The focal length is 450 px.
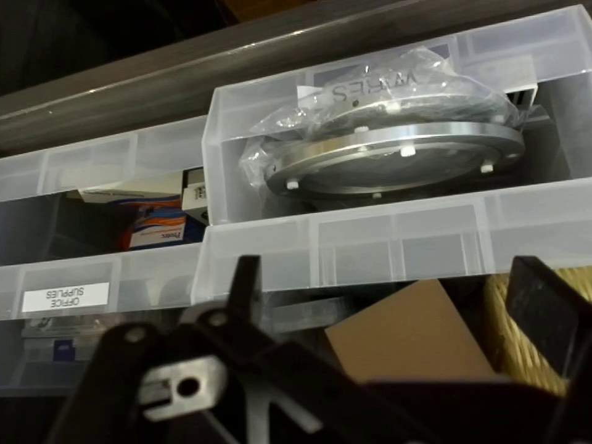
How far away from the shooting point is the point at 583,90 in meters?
0.289

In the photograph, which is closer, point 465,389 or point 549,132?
point 465,389

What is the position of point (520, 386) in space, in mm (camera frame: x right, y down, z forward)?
(47, 34, 94)

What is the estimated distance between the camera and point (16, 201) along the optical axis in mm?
491

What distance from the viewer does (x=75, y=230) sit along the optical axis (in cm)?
55.3

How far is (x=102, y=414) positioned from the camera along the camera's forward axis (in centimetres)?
8.3

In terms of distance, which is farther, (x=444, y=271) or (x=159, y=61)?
(x=159, y=61)

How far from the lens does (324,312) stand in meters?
0.387

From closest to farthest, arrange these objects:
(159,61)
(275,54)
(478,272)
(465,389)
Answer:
1. (465,389)
2. (478,272)
3. (275,54)
4. (159,61)

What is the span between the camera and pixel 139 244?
55.1cm

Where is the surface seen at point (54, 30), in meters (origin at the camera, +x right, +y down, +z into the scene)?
(-0.314, -0.250, 0.595)

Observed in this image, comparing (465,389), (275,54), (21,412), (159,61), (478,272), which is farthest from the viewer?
(21,412)

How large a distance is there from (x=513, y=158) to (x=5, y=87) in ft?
1.743

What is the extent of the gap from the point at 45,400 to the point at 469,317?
1.559 ft

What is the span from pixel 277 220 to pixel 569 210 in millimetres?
176

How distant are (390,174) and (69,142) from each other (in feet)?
1.068

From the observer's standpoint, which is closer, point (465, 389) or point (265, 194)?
point (465, 389)

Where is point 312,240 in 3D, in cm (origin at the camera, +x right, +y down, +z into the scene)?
(1.1, 1.2, 29.7)

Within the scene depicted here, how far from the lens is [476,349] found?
330 mm

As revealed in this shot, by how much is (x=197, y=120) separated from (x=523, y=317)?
0.322 metres

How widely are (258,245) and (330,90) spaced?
4.47 inches

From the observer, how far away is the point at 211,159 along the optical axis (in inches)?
13.78

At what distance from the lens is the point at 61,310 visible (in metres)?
0.391
